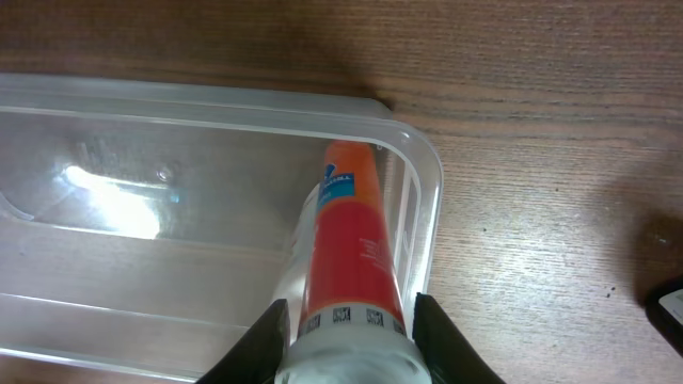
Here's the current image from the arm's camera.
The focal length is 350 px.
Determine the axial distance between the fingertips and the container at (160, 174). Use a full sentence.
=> Along where the gripper points, the separation between its tips and the container at (160, 174) is 14.6 cm.
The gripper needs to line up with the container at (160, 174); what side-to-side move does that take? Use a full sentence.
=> Taken left-right from the claw, the container at (160, 174) is located 12.2 cm left.
